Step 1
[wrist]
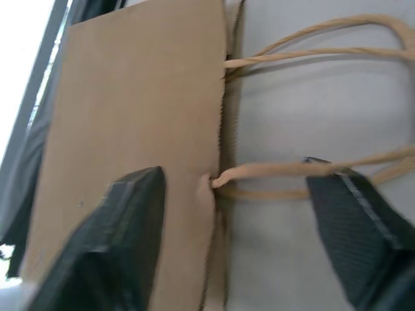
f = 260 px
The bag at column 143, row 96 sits 0.159 metres from the camera.
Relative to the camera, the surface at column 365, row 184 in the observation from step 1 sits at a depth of 0.069 metres.
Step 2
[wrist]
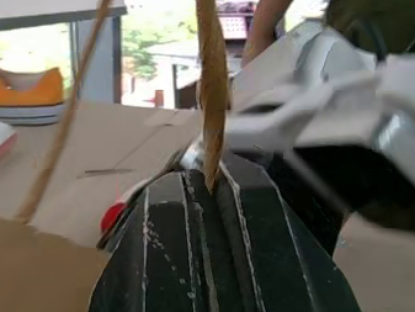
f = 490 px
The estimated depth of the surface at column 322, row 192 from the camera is 0.158 metres.
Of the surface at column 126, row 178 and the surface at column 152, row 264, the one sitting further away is the surface at column 126, row 178.
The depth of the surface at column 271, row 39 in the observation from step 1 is 0.140 metres.
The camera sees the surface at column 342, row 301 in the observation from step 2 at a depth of 0.063 metres.
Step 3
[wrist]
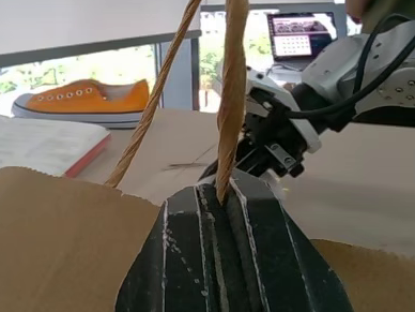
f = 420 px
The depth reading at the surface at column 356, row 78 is 0.337 metres.
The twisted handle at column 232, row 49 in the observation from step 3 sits 0.075 metres from the camera.
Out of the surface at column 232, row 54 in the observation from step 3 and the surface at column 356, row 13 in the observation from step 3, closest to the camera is the surface at column 232, row 54 in the observation from step 3.
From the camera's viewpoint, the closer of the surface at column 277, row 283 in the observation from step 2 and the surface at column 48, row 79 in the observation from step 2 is the surface at column 277, row 283 in the observation from step 2.
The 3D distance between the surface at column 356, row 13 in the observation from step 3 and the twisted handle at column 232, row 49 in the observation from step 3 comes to 0.925 metres.
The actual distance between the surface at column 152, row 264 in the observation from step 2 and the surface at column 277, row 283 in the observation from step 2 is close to 0.016 metres.
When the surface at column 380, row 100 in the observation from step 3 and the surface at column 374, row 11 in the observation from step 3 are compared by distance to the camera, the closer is the surface at column 380, row 100 in the observation from step 3.
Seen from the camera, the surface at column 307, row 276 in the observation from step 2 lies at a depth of 0.064 metres.
